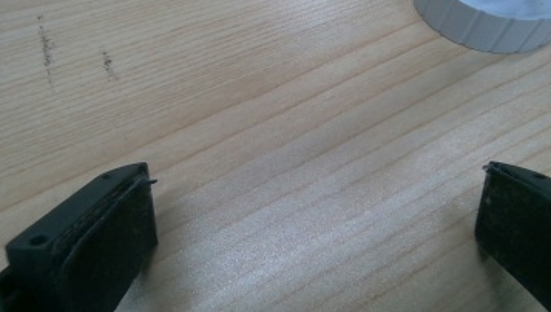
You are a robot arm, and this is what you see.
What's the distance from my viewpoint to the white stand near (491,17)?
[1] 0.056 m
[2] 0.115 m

2

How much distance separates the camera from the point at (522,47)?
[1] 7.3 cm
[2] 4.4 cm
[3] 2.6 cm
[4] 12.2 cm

4

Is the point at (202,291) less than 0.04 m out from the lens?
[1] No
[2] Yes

1

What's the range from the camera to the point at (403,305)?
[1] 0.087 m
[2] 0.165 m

1

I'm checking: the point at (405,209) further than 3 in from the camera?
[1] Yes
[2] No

1

